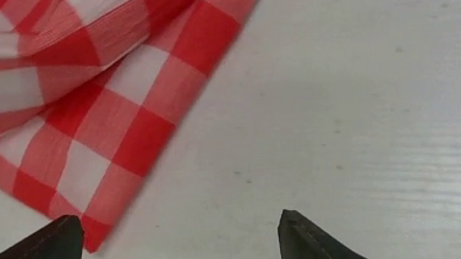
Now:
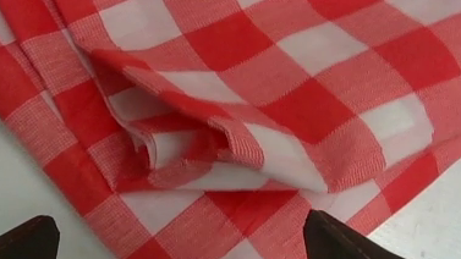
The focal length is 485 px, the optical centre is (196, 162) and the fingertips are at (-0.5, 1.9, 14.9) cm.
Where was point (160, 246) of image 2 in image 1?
[25, 172]
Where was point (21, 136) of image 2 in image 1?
out of view
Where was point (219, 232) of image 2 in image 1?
[55, 143]
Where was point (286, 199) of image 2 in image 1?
[93, 95]
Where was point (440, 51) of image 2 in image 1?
out of view
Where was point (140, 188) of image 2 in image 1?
out of view
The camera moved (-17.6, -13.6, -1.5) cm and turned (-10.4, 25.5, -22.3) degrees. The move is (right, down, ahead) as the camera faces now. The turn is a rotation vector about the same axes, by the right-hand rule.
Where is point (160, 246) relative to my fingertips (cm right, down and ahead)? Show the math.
In image 1: (25, 172)
Lens distortion: small
Corrected for the turn = (25, 172) rotated by (10.4, -25.5, 22.3) degrees = (-258, -70)
Shift in x = -258 - 160 = -418 px
Pixels from centre = -258 - 196 = -454 px
Depth = (focal length * move right - pixels from centre * move ahead) / shift = (485 * (-17.6) - (-454) * (-1.5)) / (-418) = (-8536 - 681) / (-418) = -9217 / (-418) = 22.1 cm
Right of the camera = (x - centre x) * depth / focal length = (160 - 196) * 22.1 / 485 = -1.6 cm
Down from the camera = (y - centre y) * depth / focal length = (246 - 162) * 22.1 / 485 = 3.8 cm
Offset = (right, down, depth) - fingertips = (-1.6, 3.8, 22.1) - (-0.5, 1.9, 14.9) = (-1.1, 1.9, 7.2) cm
Between the fingers? no
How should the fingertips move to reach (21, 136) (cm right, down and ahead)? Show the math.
In image 1: out of view, so can't triangulate
Depth by eye ~ 21.7 cm
Right of the camera = (x - centre x) * depth / focal length = (21 - 196) * 21.7 / 485 = -7.8 cm
Down from the camera = (y - centre y) * depth / focal length = (136 - 162) * 21.7 / 485 = -1.2 cm
Offset = (right, down, depth) - fingertips = (-7.8, -1.2, 21.7) - (-0.5, 1.9, 14.9) = (-7.3, -3.1, 6.8) cm
Between the fingers? no
